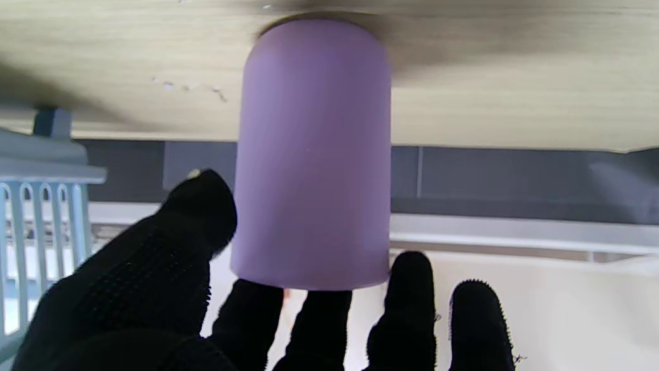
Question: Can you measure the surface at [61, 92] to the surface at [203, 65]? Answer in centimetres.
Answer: That's roughly 14.0 cm.

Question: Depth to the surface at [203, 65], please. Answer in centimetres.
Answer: The surface at [203, 65] sits about 18.7 cm away.

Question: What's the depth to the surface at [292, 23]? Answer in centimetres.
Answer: About 13.4 cm from the camera.

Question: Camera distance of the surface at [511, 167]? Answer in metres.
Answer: About 0.472 m.

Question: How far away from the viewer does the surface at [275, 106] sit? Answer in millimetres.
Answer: Maybe 125 mm.

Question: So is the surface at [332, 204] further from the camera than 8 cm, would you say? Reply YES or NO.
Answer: YES

